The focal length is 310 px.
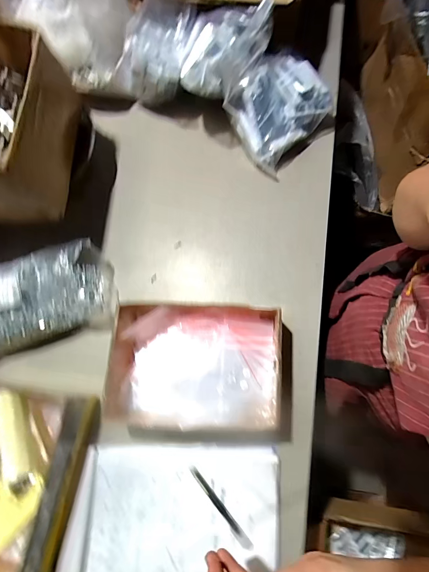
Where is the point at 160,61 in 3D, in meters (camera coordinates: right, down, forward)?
(-0.084, -0.385, 0.589)

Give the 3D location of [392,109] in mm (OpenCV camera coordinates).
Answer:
(496, -483, 822)

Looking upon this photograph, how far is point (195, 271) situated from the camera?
57.5 centimetres

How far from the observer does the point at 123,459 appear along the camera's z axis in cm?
48.7

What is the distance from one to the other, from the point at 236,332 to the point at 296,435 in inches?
7.48

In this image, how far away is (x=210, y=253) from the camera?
1.927 ft

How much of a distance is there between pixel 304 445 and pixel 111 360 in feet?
1.058

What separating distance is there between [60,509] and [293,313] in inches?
17.35

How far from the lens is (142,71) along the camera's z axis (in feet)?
1.951

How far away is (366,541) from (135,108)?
1032 millimetres

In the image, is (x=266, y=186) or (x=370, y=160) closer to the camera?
(x=266, y=186)

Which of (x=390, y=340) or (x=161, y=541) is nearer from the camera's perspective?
(x=390, y=340)

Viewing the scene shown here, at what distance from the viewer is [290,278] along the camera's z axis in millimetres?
543

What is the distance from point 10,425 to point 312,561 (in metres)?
0.403

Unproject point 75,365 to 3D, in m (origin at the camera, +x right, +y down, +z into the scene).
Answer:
(-0.220, 0.135, 0.545)

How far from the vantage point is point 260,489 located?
1.468 feet

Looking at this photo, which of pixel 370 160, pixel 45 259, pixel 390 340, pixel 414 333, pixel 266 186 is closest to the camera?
pixel 414 333

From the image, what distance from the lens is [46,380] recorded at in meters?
0.542

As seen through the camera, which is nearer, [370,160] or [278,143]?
[278,143]

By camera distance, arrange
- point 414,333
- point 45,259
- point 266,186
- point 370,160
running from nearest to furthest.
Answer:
1. point 414,333
2. point 45,259
3. point 266,186
4. point 370,160

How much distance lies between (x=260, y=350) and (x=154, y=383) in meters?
0.171

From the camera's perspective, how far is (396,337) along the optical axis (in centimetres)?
29.3

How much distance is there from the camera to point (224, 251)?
1.925 feet
